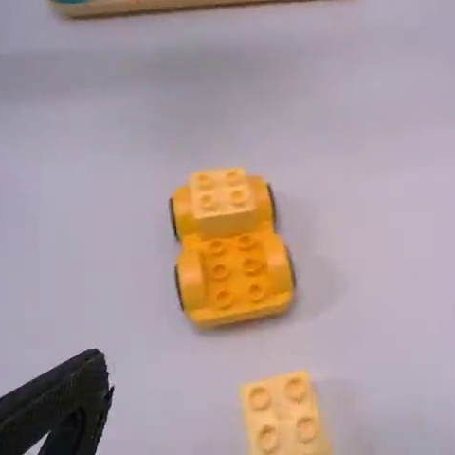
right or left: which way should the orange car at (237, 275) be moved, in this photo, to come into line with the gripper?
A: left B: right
B: right
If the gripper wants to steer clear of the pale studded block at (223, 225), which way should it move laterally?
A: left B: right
B: right
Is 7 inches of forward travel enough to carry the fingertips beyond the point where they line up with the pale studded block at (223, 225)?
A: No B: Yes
B: Yes
